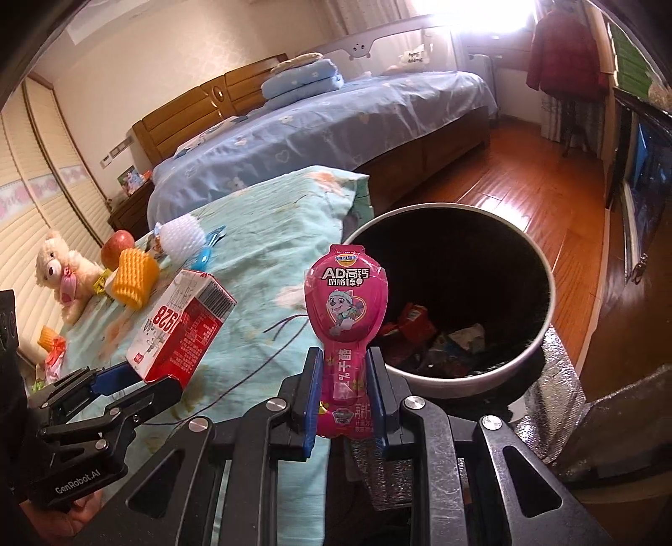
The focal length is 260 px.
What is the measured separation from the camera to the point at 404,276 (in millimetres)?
307

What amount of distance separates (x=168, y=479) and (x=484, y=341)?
0.344 m

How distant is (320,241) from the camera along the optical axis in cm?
26.7

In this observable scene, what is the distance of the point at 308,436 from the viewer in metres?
0.070

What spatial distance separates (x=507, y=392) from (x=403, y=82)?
1.139 meters

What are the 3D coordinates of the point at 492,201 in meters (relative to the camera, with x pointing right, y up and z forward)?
(0.664, 0.383, 0.959)

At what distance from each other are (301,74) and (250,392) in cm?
184.6

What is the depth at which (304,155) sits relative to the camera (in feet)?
2.110

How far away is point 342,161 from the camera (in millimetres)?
726

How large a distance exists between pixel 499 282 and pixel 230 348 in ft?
0.918

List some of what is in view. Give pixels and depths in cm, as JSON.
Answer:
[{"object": "trash bin", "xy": [525, 361], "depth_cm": 13.6}, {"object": "pink snack wrapper", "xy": [345, 307], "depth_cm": 12.8}]

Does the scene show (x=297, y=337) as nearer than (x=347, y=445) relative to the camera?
Yes

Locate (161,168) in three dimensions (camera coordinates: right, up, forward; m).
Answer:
(-1.358, 0.905, 1.447)

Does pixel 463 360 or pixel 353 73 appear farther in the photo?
pixel 353 73

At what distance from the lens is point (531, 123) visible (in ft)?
4.826

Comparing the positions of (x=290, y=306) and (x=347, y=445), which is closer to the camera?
(x=290, y=306)

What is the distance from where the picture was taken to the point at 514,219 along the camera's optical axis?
0.854m

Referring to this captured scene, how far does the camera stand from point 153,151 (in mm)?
1668
